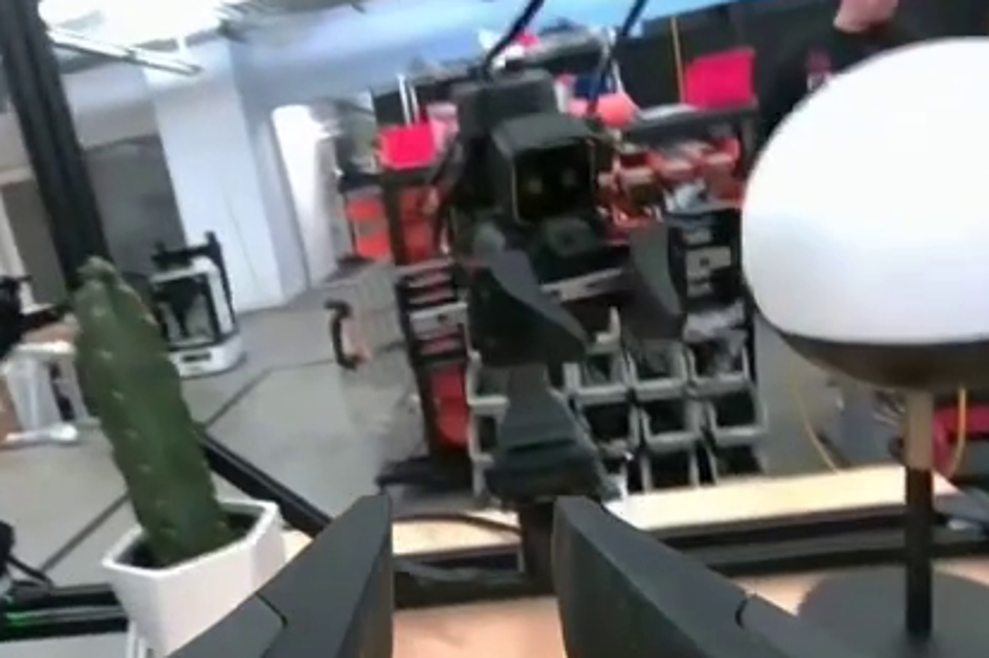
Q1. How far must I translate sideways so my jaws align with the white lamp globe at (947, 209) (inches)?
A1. 10.8 inches right.

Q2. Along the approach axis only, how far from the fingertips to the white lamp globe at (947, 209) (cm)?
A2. Roughly 30.8 centimeters.

